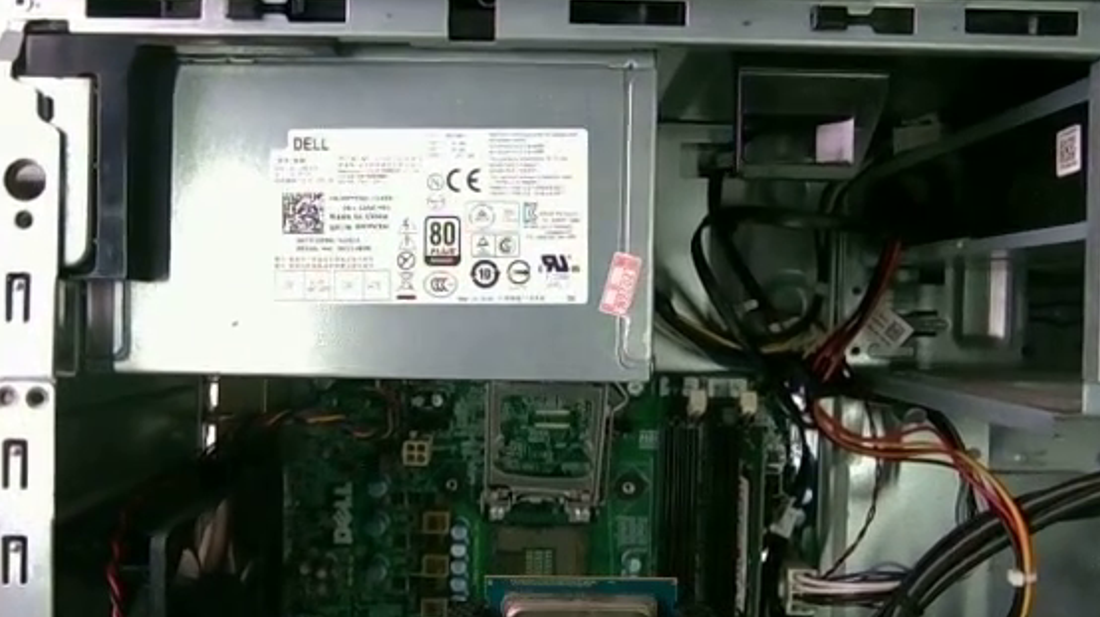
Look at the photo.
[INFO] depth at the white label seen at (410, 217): 7.5 inches
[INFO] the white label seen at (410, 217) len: 2.9 inches
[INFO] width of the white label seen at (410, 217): 1.6 inches
